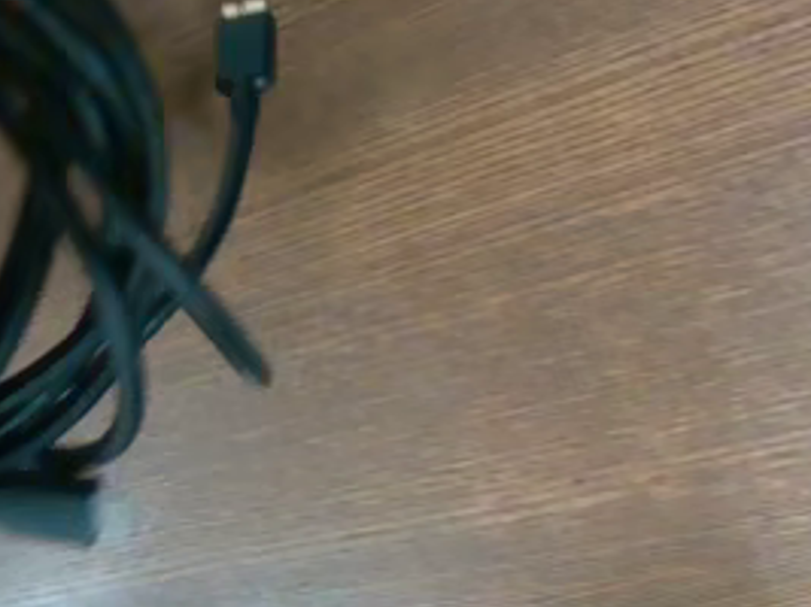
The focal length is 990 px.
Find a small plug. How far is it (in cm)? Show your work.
Location: (250, 31)
Opposite edges: (246, 1), (246, 92)
Size in the image = 92 - 1 = 91 px
Physical size ~ 2.5 cm
Distance from the camera = focal length * physical size / size in the image = 990 * 2.5 / 91 = 27.2 cm
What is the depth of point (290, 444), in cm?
30.3
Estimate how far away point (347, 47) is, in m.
0.269
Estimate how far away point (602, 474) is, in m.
0.275
